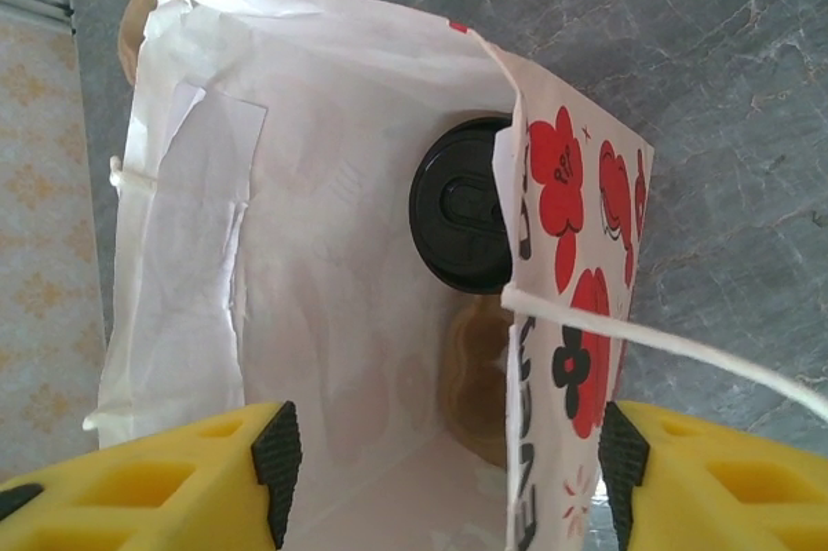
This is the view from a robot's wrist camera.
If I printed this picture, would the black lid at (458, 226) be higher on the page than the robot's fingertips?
yes

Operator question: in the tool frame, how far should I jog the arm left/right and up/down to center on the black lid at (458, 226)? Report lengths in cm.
0.5 centimeters to the right; 4.5 centimeters down

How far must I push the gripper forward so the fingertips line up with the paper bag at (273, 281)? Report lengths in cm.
12.8 centimeters

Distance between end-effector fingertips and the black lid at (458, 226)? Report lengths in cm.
17.6 centimeters

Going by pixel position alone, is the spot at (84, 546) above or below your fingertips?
below

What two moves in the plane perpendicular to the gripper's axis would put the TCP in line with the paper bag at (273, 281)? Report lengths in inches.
2.9 inches to the left; 2.0 inches down

